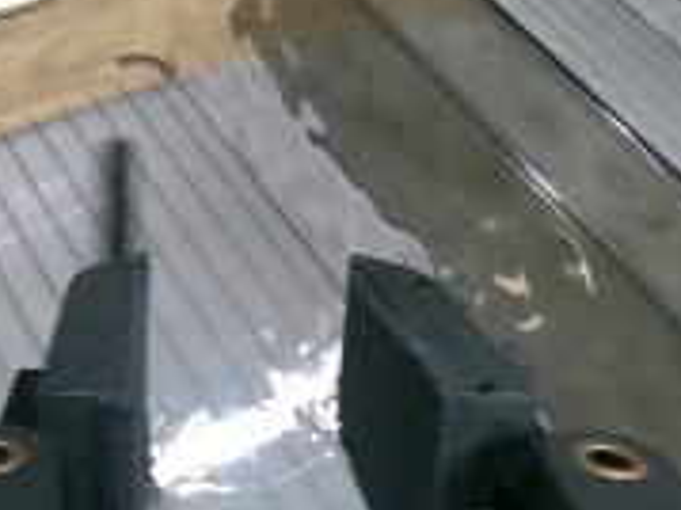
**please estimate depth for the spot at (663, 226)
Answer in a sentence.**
I'd estimate 177 mm.

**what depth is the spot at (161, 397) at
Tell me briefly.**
Depth: 195 mm.

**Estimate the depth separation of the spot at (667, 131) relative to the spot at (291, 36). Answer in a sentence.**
The spot at (667, 131) sits 92 mm further back.

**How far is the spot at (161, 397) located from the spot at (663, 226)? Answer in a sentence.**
It comes to 114 mm.

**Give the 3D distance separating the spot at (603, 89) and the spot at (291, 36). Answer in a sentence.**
My estimate is 140 mm.

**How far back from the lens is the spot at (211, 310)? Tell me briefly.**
Close to 213 mm.

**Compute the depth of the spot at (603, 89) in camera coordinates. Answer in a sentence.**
The spot at (603, 89) sits about 309 mm away.

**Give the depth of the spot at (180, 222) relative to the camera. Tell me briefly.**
Looks like 225 mm.

